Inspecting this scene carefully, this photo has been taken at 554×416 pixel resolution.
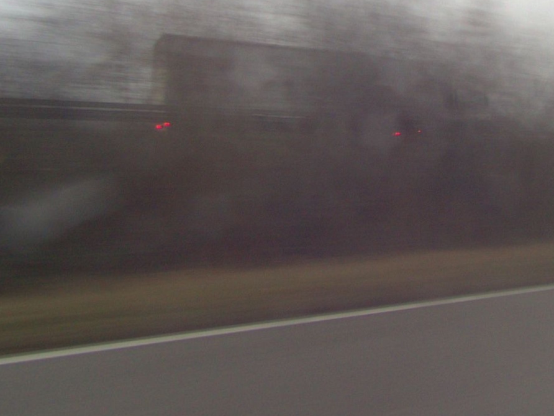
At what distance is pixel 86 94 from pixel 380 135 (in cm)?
547

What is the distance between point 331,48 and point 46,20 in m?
5.11

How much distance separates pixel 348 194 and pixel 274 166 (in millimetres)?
2024

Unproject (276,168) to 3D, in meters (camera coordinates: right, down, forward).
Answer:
(0.01, -0.66, 10.78)

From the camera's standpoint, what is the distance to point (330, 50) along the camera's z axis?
11991mm

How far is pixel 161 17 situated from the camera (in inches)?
391

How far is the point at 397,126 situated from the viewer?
11.0 meters

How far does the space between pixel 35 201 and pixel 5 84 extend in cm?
194

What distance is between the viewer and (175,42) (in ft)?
31.3

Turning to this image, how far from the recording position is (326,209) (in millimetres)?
10485

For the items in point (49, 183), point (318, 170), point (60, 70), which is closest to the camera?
point (49, 183)

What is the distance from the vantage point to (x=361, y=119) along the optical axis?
11.1 metres

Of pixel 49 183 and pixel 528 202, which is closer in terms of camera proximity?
pixel 49 183

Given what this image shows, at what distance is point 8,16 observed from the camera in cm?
1037

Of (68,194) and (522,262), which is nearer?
(522,262)

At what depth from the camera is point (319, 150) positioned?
11181 mm

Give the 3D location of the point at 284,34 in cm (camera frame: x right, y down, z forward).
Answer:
(14, -315, 1154)

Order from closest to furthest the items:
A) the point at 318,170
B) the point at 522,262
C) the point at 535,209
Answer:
the point at 522,262, the point at 318,170, the point at 535,209

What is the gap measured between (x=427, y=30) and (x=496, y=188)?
4192mm

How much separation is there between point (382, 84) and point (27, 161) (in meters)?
5.78

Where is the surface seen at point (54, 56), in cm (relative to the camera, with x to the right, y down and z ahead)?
(-330, -222, 984)

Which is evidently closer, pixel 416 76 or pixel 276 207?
pixel 276 207

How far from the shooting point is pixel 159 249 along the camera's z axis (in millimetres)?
9721
